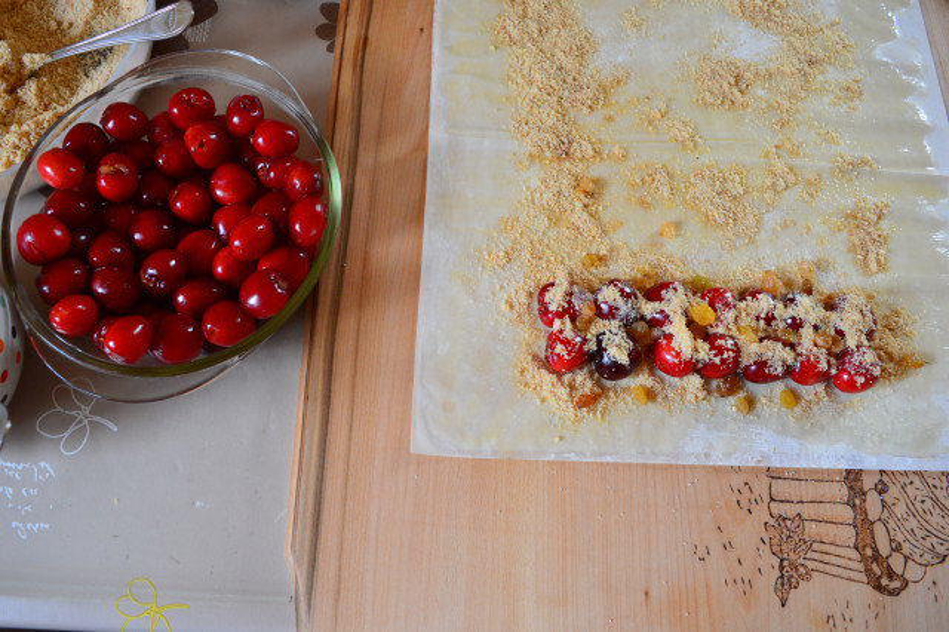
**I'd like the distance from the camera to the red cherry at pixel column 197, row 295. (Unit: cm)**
34.0

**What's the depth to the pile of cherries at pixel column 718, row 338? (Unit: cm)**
37.5

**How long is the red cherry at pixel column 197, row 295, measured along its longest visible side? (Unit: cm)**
2.5

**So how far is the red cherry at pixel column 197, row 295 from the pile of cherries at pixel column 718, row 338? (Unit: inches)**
9.8

